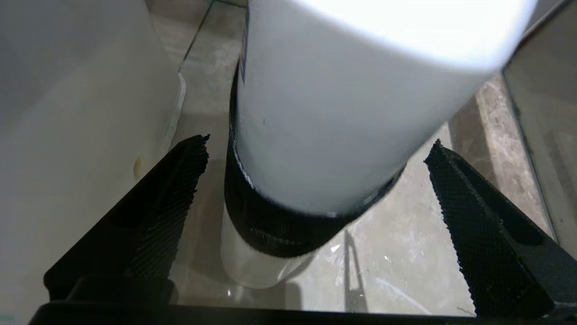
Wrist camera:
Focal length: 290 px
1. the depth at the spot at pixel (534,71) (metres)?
Around 0.25m.
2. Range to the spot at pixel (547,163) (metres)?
Around 0.22m.
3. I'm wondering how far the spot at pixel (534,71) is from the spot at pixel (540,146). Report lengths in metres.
Around 0.07m.
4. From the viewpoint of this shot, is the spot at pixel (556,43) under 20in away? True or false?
True.
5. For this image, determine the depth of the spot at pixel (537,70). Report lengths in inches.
Around 10in.
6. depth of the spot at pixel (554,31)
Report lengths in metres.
Around 0.24m.
